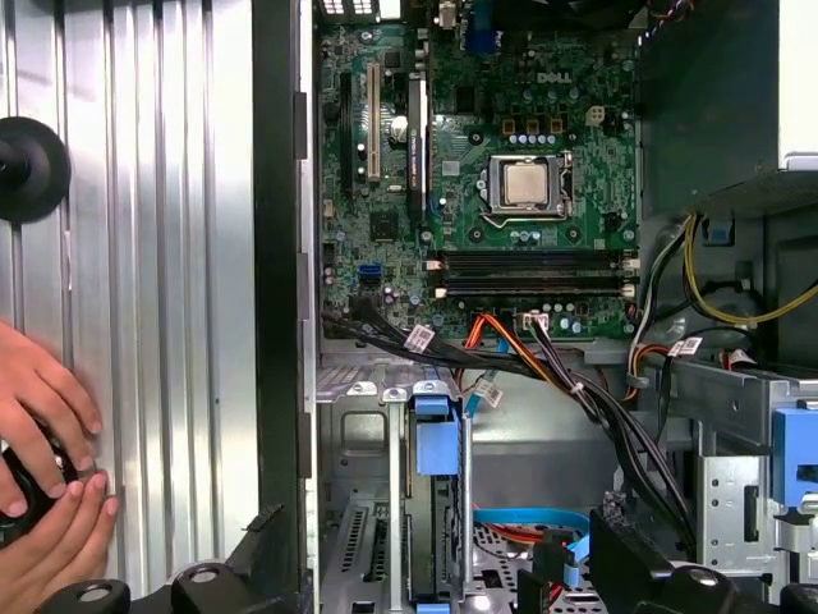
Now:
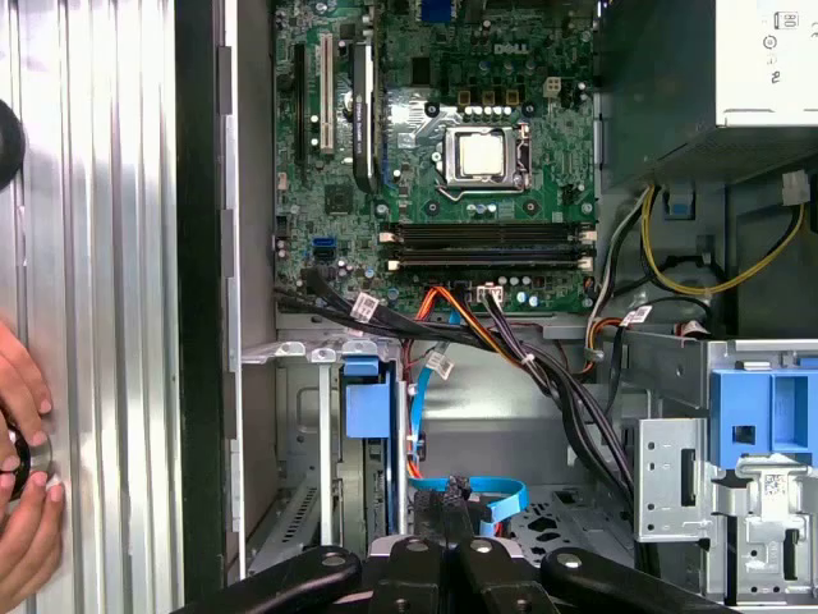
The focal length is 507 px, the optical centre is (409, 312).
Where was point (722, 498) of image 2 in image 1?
[785, 534]
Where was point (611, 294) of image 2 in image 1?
[652, 320]
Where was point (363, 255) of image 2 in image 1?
[408, 281]
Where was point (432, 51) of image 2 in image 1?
[476, 80]
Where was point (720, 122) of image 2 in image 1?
[782, 165]
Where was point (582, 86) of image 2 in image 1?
[625, 115]
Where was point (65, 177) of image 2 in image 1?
[111, 202]
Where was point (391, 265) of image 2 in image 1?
[439, 293]
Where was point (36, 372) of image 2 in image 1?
[84, 396]
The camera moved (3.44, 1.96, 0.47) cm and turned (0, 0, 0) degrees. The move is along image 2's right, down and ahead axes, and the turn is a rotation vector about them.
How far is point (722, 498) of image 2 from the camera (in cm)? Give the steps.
In image 1: (785, 534)
Lens distortion: small
Without the rotation = (785, 534) rotated by (0, 0, 0) degrees = (785, 534)
Disparity in x = 785 − 722 = 63 px
Pixels from centre = 785 − 409 = 376 px
Depth = (focal length × move right − pixels from centre × move ahead) / disparity = (507 × 3.44 − 376 × 0.47) / 63 = (1744.08 − 176.72) / 63 = 1567.36 / 63 = 24.9 cm
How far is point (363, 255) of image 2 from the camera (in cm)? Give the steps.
In image 1: (408, 281)
Lens distortion: small
Without the rotation = (408, 281) rotated by (0, 0, 0) degrees = (408, 281)
Disparity in x = 408 − 363 = 45 px
Pixels from centre = 408 − 409 = -1 px
Depth = (focal length × move right − pixels from centre × move ahead) / disparity = (507 × 3.44 − (-1) × 0.47) / 45 = (1744.08 − (-0.47)) / 45 = 1744.55 / 45 = 38.8 cm
